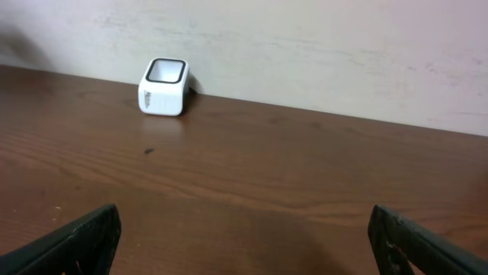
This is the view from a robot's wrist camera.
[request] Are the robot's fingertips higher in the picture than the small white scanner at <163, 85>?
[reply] no
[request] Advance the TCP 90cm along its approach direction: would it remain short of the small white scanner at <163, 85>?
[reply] no
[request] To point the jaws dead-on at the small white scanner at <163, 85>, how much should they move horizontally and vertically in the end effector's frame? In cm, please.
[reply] 15.6 to the left, 3.8 down
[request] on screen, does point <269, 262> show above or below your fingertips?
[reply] below
